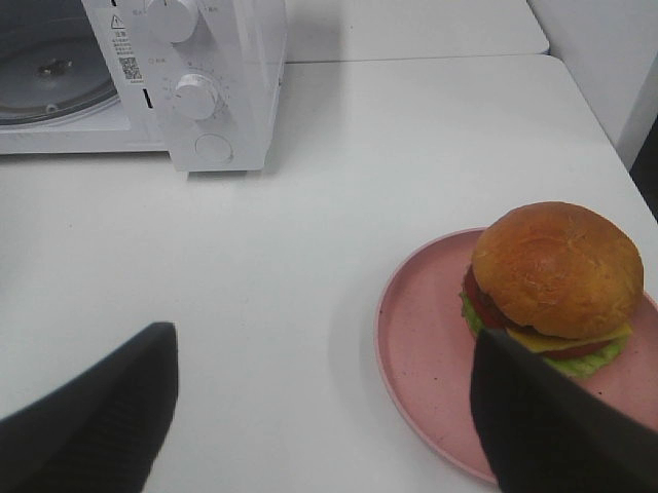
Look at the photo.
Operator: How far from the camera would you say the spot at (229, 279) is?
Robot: 0.442 metres
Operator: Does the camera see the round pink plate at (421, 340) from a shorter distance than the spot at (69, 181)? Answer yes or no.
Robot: yes
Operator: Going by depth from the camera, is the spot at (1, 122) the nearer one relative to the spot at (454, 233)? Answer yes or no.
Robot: no
